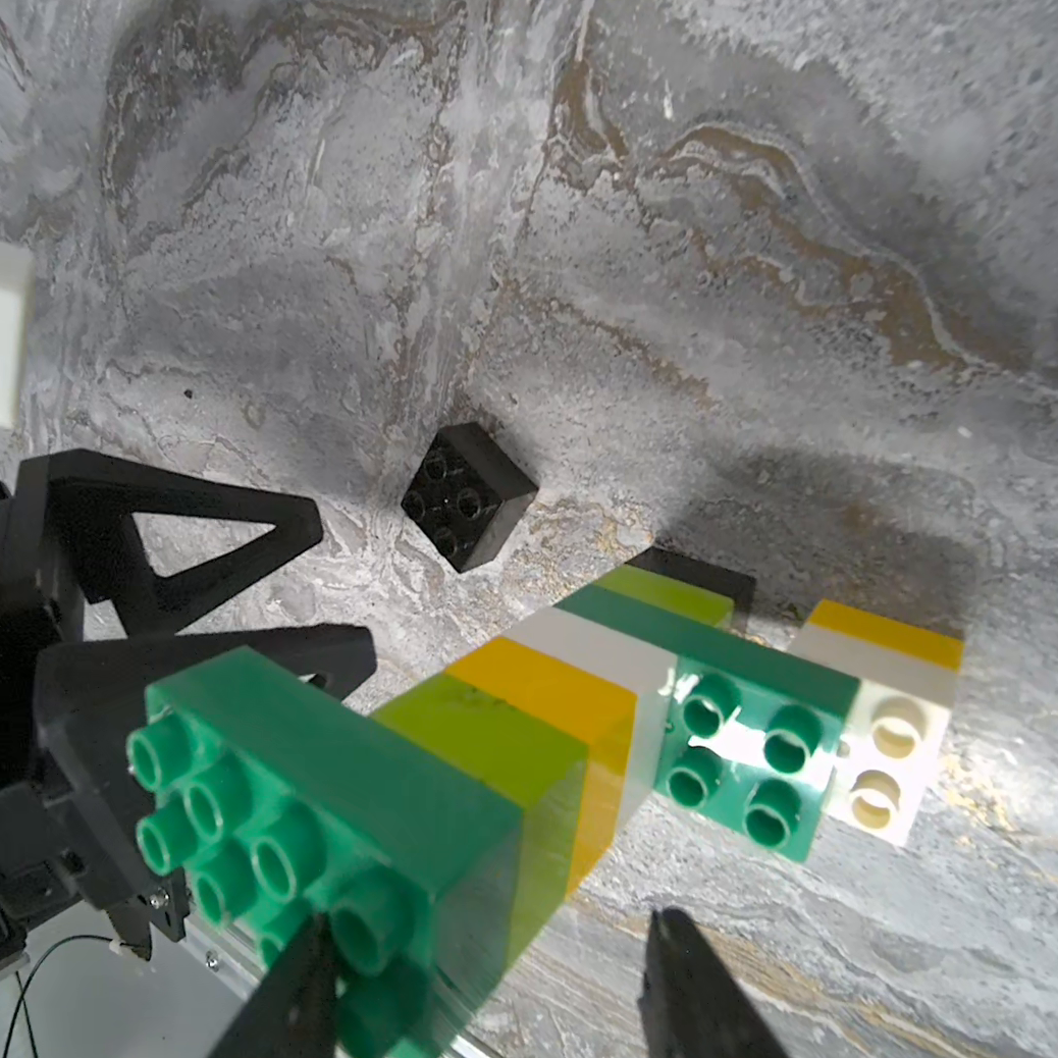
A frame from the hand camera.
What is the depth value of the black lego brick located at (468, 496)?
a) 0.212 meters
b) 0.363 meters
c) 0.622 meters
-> a
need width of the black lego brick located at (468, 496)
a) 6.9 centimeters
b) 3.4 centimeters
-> b
